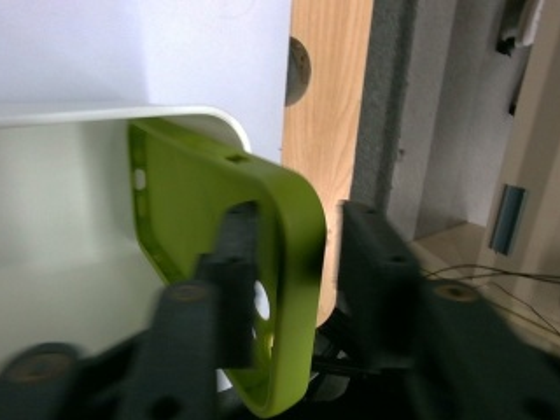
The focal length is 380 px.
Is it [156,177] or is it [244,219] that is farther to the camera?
[156,177]

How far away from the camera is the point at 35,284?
19.7 cm

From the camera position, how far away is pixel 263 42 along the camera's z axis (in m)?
0.240

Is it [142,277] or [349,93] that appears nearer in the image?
[142,277]

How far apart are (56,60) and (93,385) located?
17.2 cm

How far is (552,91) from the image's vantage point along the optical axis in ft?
3.350

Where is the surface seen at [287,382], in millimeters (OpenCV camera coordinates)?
(2, 44, 98)

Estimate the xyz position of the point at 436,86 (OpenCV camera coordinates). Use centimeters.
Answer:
(56.1, -44.3, 137.9)

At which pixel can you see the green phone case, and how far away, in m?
[203,195], 0.144 m

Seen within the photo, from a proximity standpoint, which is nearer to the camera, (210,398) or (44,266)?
(210,398)

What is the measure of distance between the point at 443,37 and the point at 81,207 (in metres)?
1.427

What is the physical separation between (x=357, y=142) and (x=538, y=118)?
490 millimetres

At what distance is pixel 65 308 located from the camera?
0.198 m

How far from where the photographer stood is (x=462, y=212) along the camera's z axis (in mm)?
1766

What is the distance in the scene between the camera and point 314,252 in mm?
91

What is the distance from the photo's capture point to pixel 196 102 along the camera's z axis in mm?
225

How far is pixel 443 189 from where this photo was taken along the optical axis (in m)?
1.614

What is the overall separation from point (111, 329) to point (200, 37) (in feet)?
0.553
